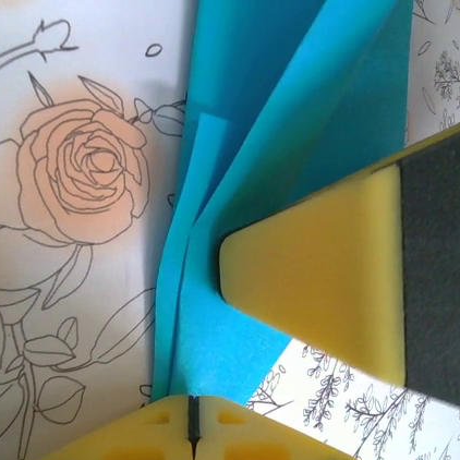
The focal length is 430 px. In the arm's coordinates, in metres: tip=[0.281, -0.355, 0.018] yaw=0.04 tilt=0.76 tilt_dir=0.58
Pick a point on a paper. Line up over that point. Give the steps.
Paper: at (8, 130)
Where the gripper would land: (182, 412)
Error right in the image ≈ -0.036 m
Error up in the image ≈ 0.057 m
Image right, in the arm's axes = (cos(yaw), sin(yaw)) = (cos(0.04), sin(0.04)) = (0.999, 0.040)
Image up, in the arm's axes = (-sin(yaw), cos(yaw)) = (-0.040, 0.999)
Move = error right × image right + error up × image up = -0.036 × (0.999, 0.040) + 0.057 × (-0.040, 0.999) = (-0.038, 0.056) m
New position = tip + move = (0.281, -0.355) + (-0.038, 0.056) = (0.243, -0.299) m
Length of the move = √((-0.038)² + 0.056²) = 0.068 m
Already lined up (within 0.02 m)? 0.068 ≥ 0.02, so no
